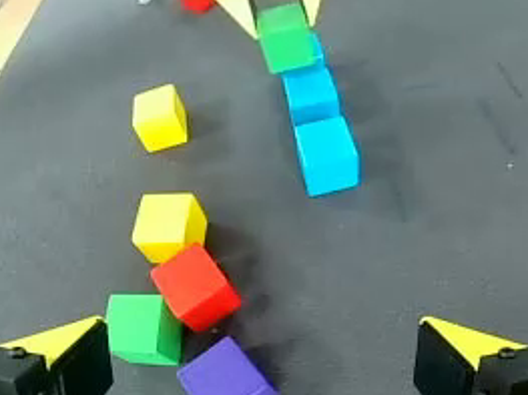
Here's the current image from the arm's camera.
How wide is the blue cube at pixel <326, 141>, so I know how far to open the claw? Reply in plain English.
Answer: The breadth of the blue cube at pixel <326, 141> is about 32 millimetres.
